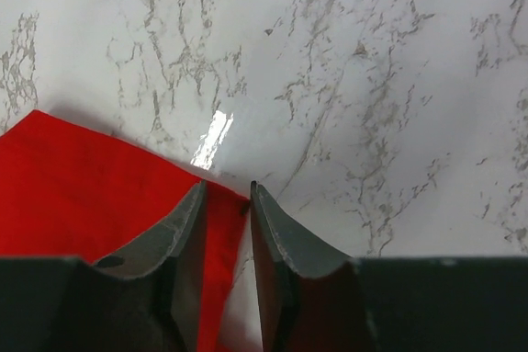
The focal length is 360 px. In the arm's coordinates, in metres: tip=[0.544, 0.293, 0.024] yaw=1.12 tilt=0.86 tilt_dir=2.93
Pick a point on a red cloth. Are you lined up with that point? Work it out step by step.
Red cloth: pixel (57, 187)
Spot straight below the gripper: (230, 191)
Offset right in the picture ≈ -0.084 m
Offset up in the picture ≈ -0.001 m
Picture right, in the arm's axes = (cos(yaw), sin(yaw)) = (cos(1.12), sin(1.12)) = (0.436, 0.900)
Picture up, in the arm's axes = (-sin(yaw), cos(yaw)) = (-0.900, 0.436)
Move = offset right × picture right + offset up × picture up = -0.084 × (0.436, 0.900) + (-0.001) × (-0.900, 0.436) = (-0.036, -0.076) m
Target = tip + move = (0.544, 0.293) + (-0.036, -0.076) = (0.508, 0.217) m
Distance to move = √((-0.036)² + (-0.076)²) = 0.084 m
Lined up (within 0.02 m)? 0.084 ≥ 0.02, so no
